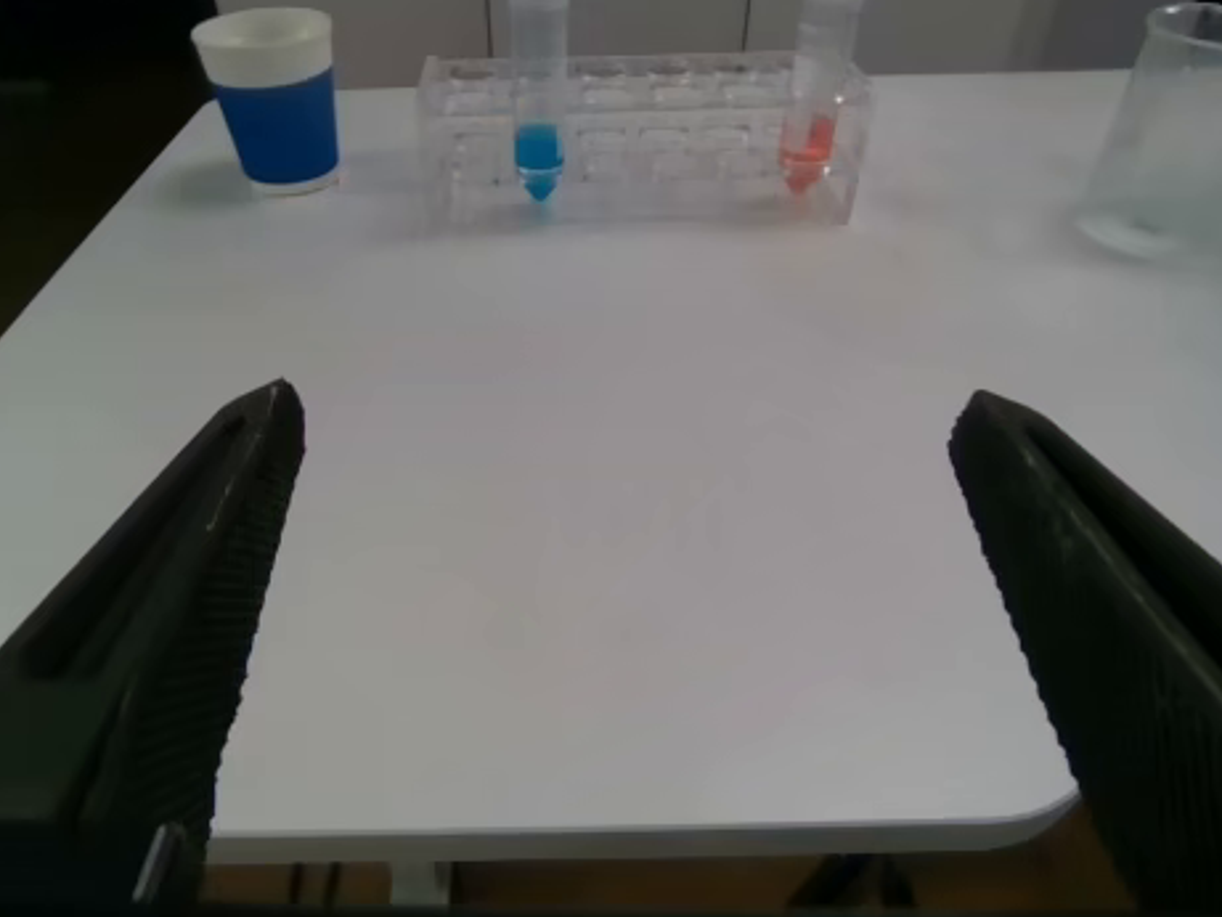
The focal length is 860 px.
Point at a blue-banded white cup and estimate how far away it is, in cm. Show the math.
Pixel: (263, 46)
Edge pixels: (220, 104), (333, 98)
Apparent span = √((333 - 220)² + (104 - 98)²) = 113 px
Actual span ≈ 6.4 cm
Distance = focal length × actual span / apparent span = 860 × 6.4 / 113 = 48.7 cm
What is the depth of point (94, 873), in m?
0.065
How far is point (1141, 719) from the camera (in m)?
0.075
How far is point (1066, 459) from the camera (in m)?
0.095
